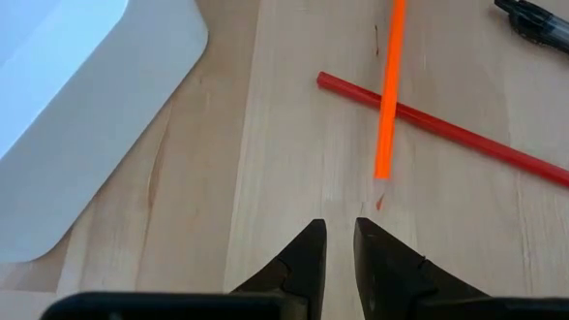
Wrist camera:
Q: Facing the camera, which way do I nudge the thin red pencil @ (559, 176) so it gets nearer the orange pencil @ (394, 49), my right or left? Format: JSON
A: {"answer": "right"}
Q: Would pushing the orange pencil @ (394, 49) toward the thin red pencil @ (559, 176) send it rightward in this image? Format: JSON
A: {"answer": "yes"}
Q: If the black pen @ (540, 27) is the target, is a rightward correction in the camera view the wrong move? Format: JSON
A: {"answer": "no"}
